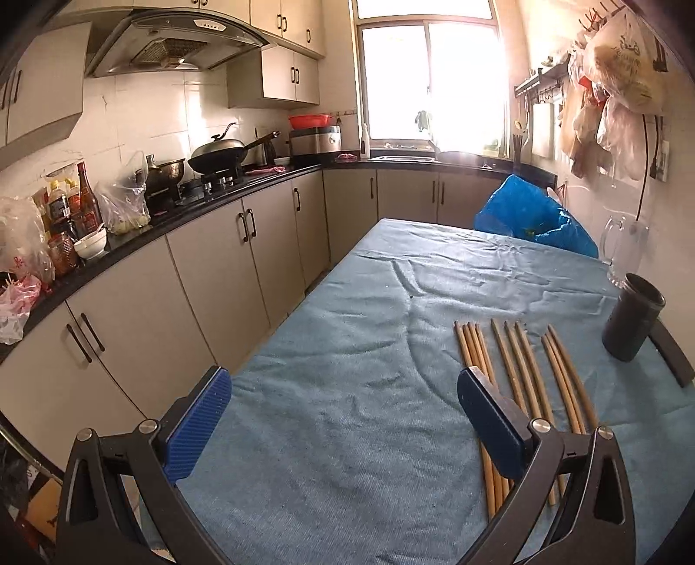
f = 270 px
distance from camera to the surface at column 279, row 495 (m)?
0.153 metres
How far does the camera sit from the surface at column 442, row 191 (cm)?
138.3 centimetres
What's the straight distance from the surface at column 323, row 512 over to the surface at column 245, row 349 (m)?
1.142 metres
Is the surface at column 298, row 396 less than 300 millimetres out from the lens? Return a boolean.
true
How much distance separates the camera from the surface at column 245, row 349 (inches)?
46.6 inches
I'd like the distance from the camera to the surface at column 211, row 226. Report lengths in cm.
87.0 centimetres
